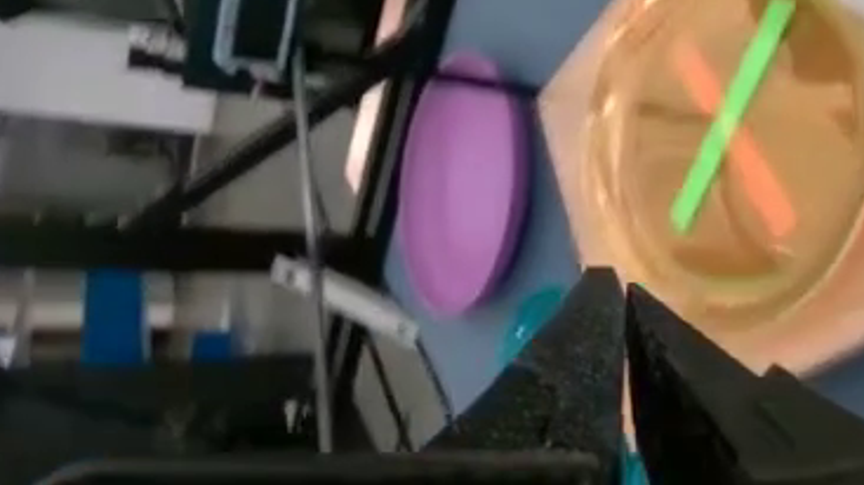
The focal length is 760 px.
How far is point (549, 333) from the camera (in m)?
0.083
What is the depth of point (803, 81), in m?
0.270
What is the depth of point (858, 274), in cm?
24.5
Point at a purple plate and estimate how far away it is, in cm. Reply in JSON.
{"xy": [467, 158], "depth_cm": 58.4}
